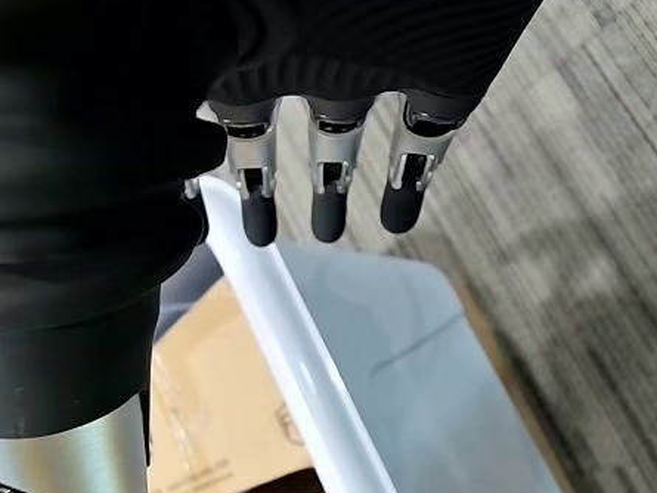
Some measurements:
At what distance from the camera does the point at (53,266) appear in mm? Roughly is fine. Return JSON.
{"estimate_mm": 54}
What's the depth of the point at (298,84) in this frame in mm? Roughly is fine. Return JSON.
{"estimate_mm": 85}
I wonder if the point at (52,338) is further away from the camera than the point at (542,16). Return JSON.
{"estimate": false}
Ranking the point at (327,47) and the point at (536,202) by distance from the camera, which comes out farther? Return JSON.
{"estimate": "point at (536,202)"}
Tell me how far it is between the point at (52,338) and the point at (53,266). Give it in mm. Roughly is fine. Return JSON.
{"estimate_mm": 12}
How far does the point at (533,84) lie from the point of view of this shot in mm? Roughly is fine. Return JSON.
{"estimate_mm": 591}
